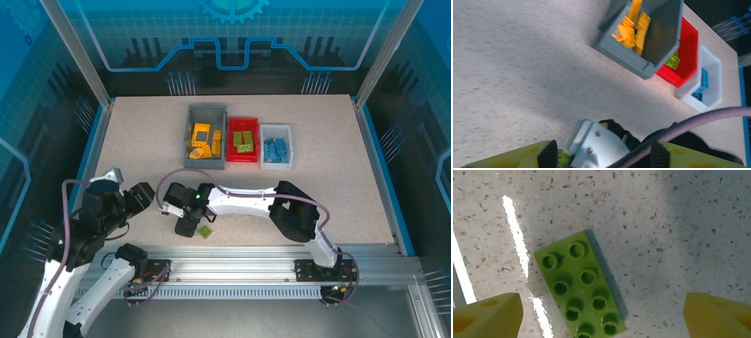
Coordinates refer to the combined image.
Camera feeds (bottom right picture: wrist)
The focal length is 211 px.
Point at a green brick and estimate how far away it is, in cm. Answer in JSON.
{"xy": [580, 295], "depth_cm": 11.8}
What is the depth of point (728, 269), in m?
0.13
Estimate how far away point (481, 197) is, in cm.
12.3
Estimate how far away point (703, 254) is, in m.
0.13
